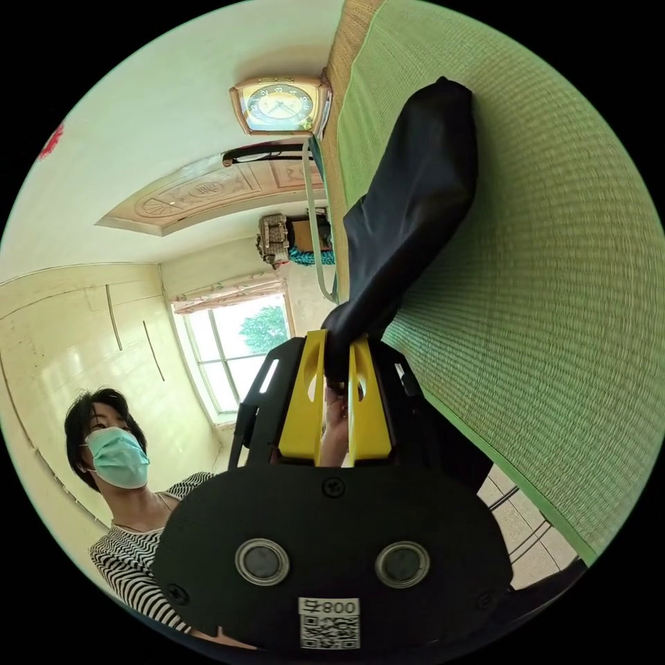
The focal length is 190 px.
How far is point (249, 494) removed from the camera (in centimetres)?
4.1

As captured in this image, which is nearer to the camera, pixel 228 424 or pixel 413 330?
pixel 413 330

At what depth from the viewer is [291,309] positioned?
3.073 metres

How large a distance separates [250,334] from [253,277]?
1.091 metres

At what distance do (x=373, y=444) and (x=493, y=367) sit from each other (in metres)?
0.162

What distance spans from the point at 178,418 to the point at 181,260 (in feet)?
8.885

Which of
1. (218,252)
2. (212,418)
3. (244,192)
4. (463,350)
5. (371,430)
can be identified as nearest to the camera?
(371,430)

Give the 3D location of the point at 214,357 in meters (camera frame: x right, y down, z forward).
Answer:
(-2.382, 0.356, 3.412)

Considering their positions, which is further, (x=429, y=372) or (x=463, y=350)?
(x=429, y=372)

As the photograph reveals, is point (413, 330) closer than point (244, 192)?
Yes

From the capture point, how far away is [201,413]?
333.5 cm

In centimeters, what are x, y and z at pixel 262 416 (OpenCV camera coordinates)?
(-2.8, 3.0, 6.9)

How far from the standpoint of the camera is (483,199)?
0.119 meters

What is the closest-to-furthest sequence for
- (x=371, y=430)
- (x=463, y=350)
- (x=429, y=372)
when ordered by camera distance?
(x=371, y=430) → (x=463, y=350) → (x=429, y=372)

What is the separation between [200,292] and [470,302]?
353.6cm

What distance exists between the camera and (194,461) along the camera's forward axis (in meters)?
2.642

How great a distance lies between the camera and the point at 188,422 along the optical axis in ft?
9.372

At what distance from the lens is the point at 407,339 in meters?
0.316

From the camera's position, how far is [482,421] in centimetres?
15.7

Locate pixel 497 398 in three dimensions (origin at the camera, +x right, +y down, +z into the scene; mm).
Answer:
(155, 57, 141)

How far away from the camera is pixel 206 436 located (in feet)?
10.796

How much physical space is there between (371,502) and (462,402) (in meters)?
0.207

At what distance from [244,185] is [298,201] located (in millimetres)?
583
